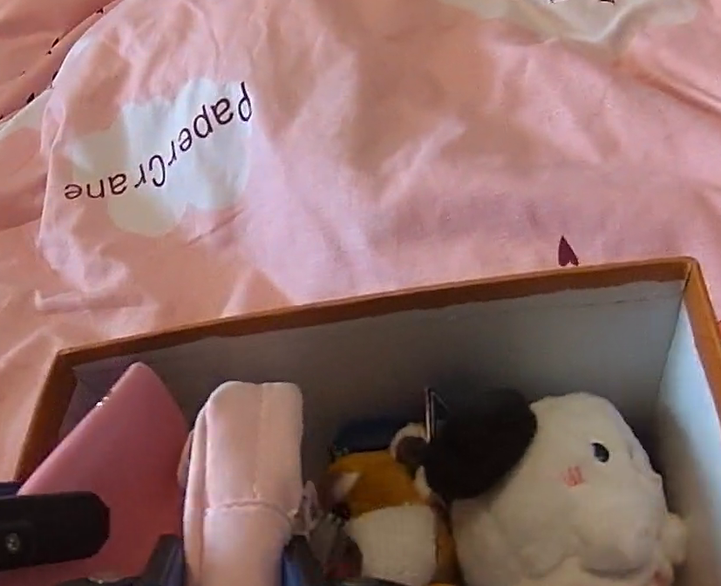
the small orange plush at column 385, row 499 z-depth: 8.5 in
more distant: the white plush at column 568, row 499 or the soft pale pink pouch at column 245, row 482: The white plush
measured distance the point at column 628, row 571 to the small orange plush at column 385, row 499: 3.4 in
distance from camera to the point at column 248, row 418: 6.1 in
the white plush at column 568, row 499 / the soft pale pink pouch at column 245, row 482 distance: 4.0 in
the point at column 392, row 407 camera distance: 9.5 in
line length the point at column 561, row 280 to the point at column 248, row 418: 4.0 in
